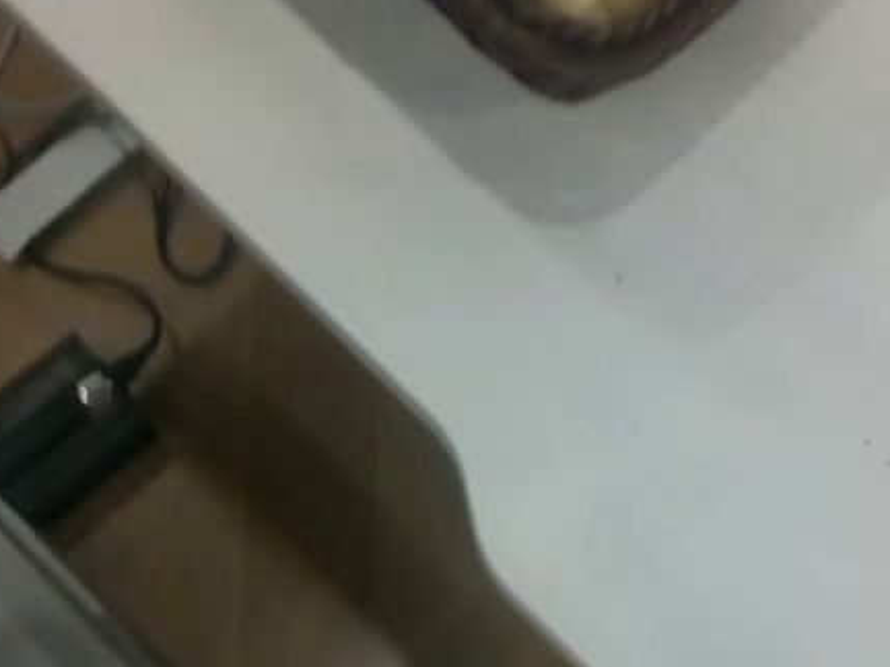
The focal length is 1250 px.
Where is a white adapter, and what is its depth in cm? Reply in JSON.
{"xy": [50, 182], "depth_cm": 139.6}
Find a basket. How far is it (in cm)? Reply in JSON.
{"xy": [538, 68], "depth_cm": 38.6}
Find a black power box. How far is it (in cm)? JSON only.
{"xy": [50, 425], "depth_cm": 131.0}
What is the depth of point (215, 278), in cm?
138.9
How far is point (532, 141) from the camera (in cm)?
46.6
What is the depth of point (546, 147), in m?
0.466
